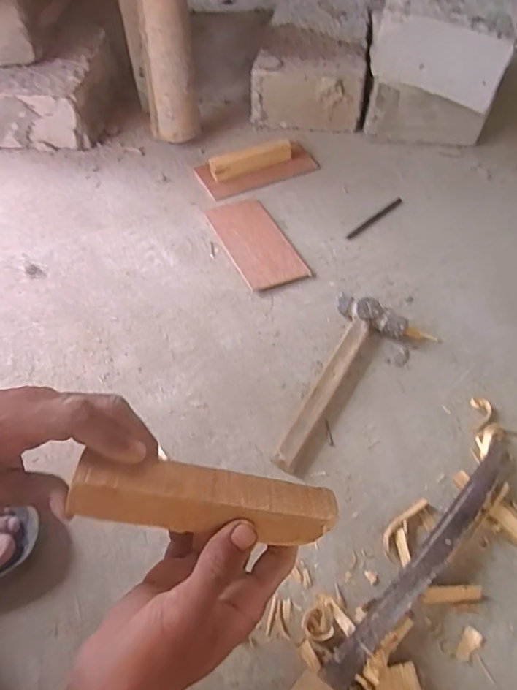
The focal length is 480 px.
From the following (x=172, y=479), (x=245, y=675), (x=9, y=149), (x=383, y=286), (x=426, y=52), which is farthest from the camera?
(x=9, y=149)

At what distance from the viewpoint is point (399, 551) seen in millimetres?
458

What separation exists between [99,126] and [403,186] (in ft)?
1.909

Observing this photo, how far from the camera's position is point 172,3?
2.557ft

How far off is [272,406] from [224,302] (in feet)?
0.568

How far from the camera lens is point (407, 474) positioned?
0.520m

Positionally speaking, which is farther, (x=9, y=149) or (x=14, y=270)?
(x=9, y=149)

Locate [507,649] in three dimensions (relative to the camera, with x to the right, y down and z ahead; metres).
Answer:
(0.220, 0.268, 0.422)

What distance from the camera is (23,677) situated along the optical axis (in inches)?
16.35

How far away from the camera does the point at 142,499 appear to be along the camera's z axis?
0.876 feet

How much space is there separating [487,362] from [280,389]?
0.270 meters

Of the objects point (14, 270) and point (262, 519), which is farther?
point (14, 270)

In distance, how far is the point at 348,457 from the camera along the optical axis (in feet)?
1.742

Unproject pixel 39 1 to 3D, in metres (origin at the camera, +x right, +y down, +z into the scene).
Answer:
(-0.407, -0.637, 0.886)

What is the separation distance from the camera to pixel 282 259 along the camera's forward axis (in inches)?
27.68

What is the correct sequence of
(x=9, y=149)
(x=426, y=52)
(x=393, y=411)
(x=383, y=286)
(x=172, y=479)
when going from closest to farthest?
1. (x=172, y=479)
2. (x=393, y=411)
3. (x=383, y=286)
4. (x=426, y=52)
5. (x=9, y=149)

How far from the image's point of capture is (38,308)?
659 millimetres

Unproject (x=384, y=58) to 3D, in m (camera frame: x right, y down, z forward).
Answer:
(0.215, -0.489, 0.814)

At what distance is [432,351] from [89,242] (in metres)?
0.529

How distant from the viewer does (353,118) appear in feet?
2.968

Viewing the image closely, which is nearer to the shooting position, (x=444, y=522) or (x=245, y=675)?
(x=245, y=675)

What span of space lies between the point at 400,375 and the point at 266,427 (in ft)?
0.599

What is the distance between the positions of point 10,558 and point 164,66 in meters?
0.771
